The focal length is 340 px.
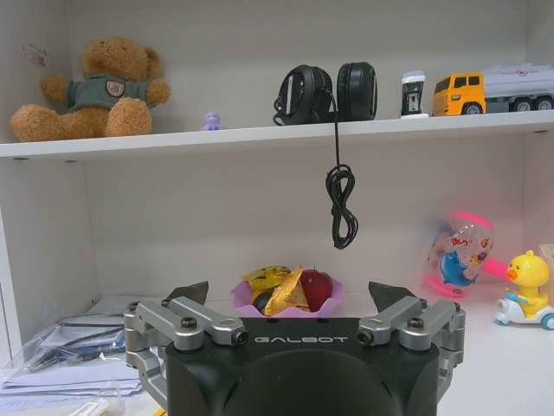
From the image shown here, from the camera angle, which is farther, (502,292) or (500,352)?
(502,292)

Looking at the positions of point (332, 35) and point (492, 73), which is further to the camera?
point (332, 35)

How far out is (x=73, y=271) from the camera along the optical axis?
2.199 ft

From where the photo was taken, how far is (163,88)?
618mm

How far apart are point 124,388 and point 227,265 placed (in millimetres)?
344

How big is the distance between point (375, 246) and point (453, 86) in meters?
0.350

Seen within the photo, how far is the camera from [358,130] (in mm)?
492

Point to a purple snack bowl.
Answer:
[303,288]

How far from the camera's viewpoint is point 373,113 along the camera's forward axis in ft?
1.780

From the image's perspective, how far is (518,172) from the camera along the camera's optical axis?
28.52 inches

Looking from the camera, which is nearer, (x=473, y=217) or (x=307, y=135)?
(x=307, y=135)

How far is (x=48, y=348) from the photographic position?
1.672ft

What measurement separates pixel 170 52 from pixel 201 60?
6.5 centimetres

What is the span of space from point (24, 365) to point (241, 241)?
1.383 feet

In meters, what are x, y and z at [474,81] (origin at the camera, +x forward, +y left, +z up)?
(0.577, -0.348, 0.224)

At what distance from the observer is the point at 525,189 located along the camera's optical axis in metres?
0.721

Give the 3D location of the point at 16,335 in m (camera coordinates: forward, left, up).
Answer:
(0.524, 0.399, -0.194)

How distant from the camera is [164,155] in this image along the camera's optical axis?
0.721m
